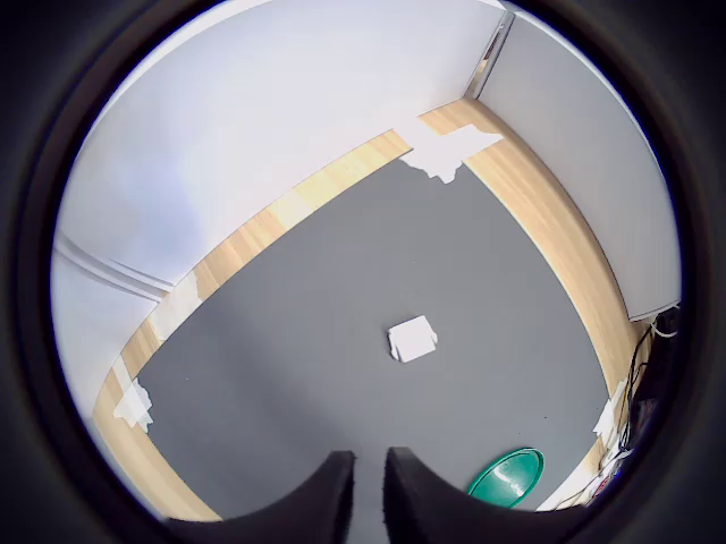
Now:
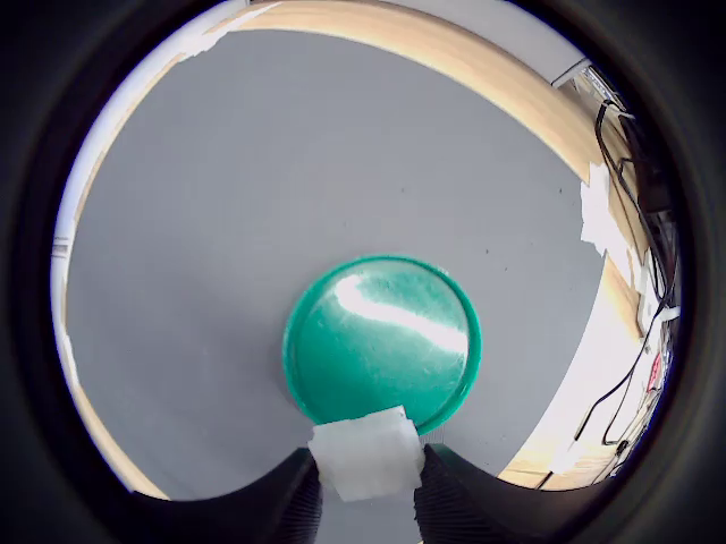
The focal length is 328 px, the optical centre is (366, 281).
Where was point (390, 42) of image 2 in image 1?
[574, 291]
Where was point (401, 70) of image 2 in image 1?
[571, 329]
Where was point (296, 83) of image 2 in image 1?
[525, 324]
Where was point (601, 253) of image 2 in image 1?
[598, 435]
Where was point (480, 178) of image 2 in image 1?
[571, 409]
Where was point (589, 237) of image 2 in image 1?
[596, 429]
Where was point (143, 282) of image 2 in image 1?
[381, 439]
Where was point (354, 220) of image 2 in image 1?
[522, 430]
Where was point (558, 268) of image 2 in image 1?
[576, 446]
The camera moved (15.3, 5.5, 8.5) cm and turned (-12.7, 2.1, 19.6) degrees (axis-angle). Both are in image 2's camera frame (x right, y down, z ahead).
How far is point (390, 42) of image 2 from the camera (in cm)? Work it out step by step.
Same point in image 1: (574, 291)
Lens distortion: too large to triangulate
Estimated depth ≈ 14.5 cm
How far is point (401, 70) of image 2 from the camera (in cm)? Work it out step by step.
Same point in image 1: (571, 329)
Lens distortion: too large to triangulate
Estimated depth ≈ 14.4 cm
